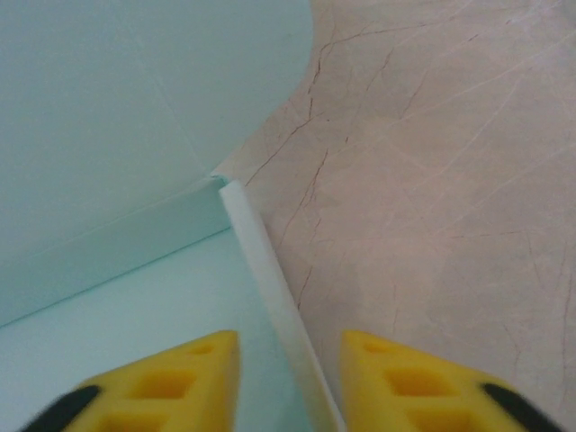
estimated depth of the thin upright wall at (263, 256) (cm): 9.1
camera range gap pixel (495, 176) over pixel (160, 79) (cm): 5.8
which farther pixel (502, 101) or pixel (58, 205): pixel (502, 101)
depth of pixel (322, 164) (cm): 14.1
foreground pick, pixel (411, 283) vs pixel (158, 156): pixel (158, 156)
